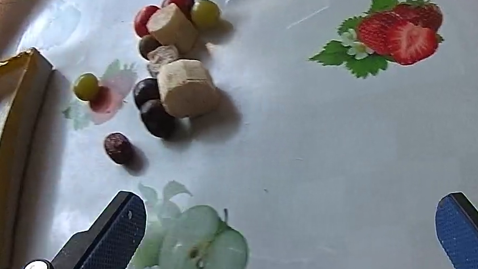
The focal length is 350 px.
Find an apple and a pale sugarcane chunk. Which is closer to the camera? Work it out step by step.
Apple: pixel (202, 260), depth ~ 17.4 cm
Pale sugarcane chunk: pixel (189, 93), depth ~ 22.2 cm
Compare the depths: 17.4 < 22.2
Answer: apple
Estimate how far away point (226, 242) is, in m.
0.178
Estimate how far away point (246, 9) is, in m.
0.296
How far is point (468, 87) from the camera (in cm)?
18.4
